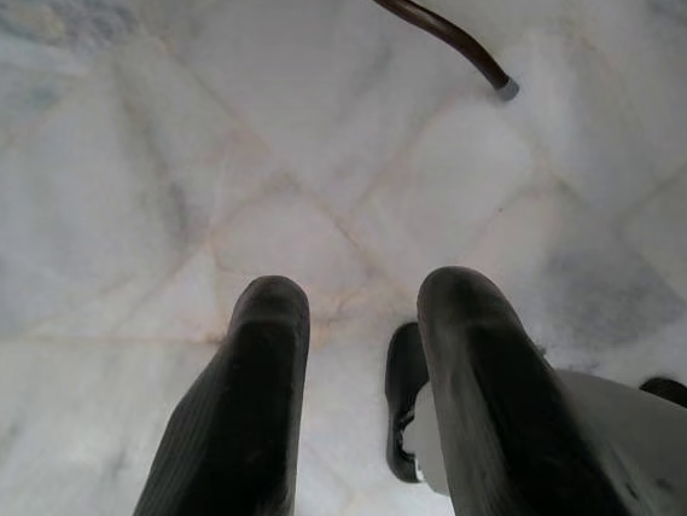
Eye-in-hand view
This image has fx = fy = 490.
How far is the spot at pixel column 470, row 296 from where the picture was taken? I need it in cm. No need to be exact.
9
How far is the spot at pixel column 161, row 337 from where the picture was taken? I need it in cm. No need to be exact.
65
How far is the spot at pixel column 613, row 258 from where the picture was taken? I need it in cm. No need to be exact.
64
How far is the spot at pixel column 565, row 157 from where the picture was taken? I need it in cm. No need to be exact.
65
How far is the spot at pixel column 443, row 291 from where the picture was taken? I need it in cm. No need to be exact.
9
How far is the spot at pixel column 576, row 46 from where the picture was taken? I need it in cm. No need to be exact.
67
